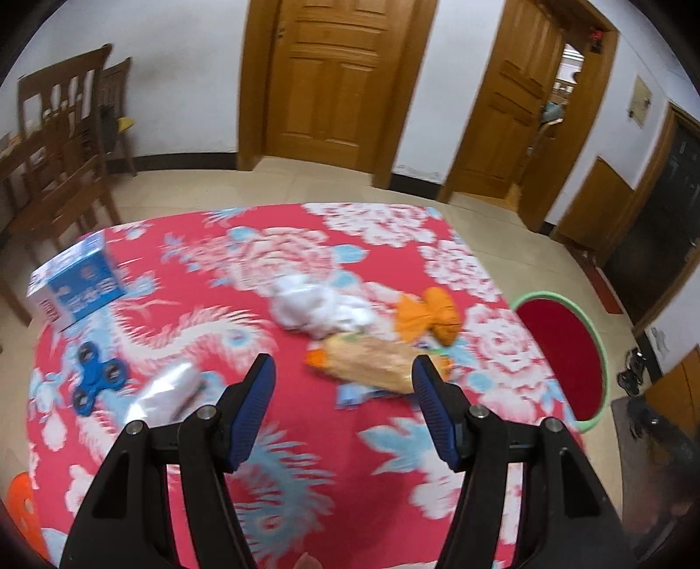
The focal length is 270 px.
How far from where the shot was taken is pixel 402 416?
191 millimetres

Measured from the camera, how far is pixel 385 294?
27.4 centimetres

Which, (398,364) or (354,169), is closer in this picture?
(398,364)

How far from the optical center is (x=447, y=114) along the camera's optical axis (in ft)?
4.058

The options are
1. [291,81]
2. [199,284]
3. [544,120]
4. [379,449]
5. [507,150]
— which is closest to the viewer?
[379,449]

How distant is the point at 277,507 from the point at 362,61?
1.863 m

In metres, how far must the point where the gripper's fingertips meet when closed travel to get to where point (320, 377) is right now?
0.083

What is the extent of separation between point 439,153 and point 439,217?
1.320 metres

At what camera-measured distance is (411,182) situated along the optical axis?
1.595 metres

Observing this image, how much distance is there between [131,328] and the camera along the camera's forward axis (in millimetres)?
191

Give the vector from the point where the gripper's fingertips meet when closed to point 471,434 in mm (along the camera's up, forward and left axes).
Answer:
(-9, -63, -38)

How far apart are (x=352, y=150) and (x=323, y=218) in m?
1.561

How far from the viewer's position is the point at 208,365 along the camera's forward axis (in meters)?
0.190

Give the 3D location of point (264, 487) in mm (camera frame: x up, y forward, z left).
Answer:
(-133, 139, 55)

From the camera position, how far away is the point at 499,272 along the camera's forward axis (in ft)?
4.243

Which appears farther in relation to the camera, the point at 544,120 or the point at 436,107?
the point at 544,120

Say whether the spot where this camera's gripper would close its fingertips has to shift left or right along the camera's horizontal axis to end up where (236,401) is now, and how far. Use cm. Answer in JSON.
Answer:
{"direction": "left", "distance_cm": 3.7}

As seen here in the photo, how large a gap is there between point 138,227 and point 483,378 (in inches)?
17.77

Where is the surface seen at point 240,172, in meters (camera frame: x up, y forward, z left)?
(0.755, 1.528, 0.684)

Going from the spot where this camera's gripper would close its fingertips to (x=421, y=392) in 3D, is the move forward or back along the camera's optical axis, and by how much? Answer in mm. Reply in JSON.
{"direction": "back", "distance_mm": 26}

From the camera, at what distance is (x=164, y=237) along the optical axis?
0.276 metres

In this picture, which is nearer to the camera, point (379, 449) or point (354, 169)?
point (379, 449)

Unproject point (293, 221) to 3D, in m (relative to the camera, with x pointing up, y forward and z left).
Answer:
(0.087, 0.331, 0.068)

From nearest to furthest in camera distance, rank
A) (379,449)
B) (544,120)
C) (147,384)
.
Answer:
(147,384) → (379,449) → (544,120)

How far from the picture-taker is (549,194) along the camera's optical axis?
1.564 m

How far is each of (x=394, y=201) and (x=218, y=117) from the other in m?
1.232

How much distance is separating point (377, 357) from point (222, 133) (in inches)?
68.61
